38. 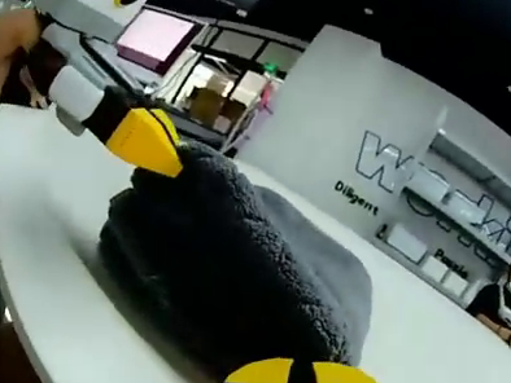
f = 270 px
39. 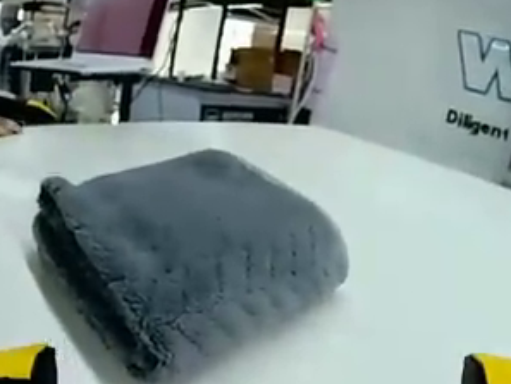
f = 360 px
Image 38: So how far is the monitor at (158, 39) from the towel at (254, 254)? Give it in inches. 35.6
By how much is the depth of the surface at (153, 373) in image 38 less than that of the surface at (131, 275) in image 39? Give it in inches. 2.4
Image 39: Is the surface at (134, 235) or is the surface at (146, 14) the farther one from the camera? surface at (146, 14)
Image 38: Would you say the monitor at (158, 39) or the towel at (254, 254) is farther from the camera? monitor
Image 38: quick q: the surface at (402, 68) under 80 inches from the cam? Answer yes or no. No
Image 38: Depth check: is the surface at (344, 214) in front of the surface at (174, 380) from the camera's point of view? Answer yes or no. No
